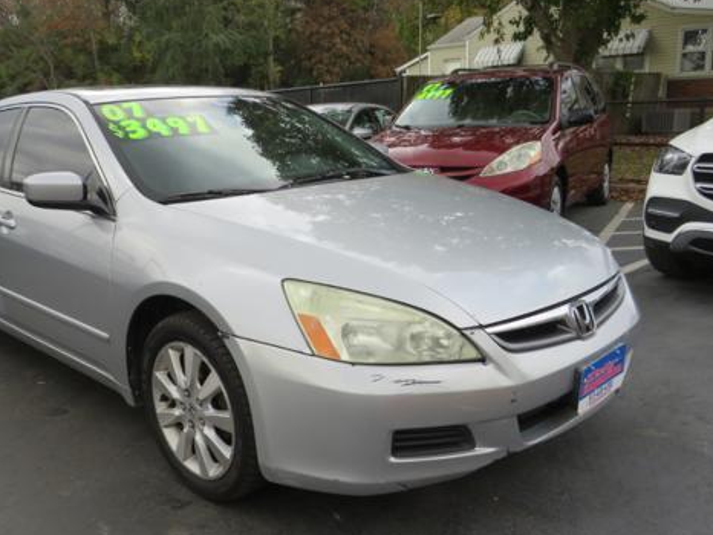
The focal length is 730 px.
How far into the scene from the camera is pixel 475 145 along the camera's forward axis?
6512 mm

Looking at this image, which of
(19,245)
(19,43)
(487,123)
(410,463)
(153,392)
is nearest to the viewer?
(410,463)

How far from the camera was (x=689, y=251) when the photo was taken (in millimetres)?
5009

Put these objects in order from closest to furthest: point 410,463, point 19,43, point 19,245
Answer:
point 410,463 < point 19,245 < point 19,43

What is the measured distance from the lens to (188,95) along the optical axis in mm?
3810

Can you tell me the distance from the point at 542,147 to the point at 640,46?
20567mm

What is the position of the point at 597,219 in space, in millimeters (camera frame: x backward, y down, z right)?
(-8461, -543, 2714)

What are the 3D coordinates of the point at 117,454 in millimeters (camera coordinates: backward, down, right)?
(-3207, 835, -1067)

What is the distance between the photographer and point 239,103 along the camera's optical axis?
3923 millimetres

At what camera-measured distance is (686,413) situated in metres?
3.50

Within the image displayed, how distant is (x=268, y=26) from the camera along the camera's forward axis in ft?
102

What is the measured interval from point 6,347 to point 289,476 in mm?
2999

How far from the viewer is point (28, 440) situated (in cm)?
335

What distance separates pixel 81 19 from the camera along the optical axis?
3451cm

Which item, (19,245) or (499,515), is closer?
(499,515)

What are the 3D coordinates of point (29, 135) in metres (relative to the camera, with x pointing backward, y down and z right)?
(-3.80, -0.70, -1.73)

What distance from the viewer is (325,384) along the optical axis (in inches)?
88.8

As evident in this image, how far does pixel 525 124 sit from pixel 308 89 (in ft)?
54.2

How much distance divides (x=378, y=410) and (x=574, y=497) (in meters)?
1.03

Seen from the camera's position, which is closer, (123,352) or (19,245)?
(123,352)

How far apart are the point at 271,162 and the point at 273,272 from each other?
3.70 ft

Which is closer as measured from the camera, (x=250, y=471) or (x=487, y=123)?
(x=250, y=471)

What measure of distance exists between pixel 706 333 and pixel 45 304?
3774 millimetres
